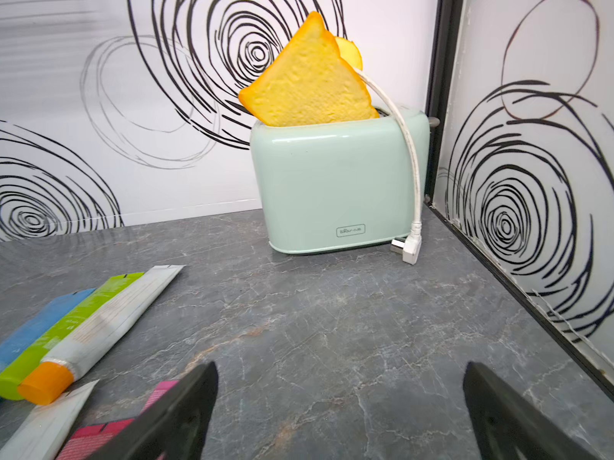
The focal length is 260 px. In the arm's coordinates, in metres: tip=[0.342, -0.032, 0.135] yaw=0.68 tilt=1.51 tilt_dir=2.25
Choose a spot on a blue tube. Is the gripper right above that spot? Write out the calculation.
Blue tube: pixel (63, 304)
Going straight down, the gripper lands: below the image
Error right in the image ≈ -0.340 m
Error up in the image ≈ 0.162 m
Image right, in the arm's axes = (cos(yaw), sin(yaw)) = (cos(0.68), sin(0.68)) = (0.778, 0.629)
Image up, in the arm's axes = (-sin(yaw), cos(yaw)) = (-0.629, 0.778)
Move = error right × image right + error up × image up = -0.340 × (0.778, 0.629) + 0.162 × (-0.629, 0.778) = (-0.366, -0.088) m
Goal = tip + move = (0.342, -0.032) + (-0.366, -0.088) = (-0.024, -0.120) m
Length of the move = √((-0.366)² + (-0.088)²) = 0.376 m
Lined up (within 0.02 m)? 0.376 ≥ 0.02, so no
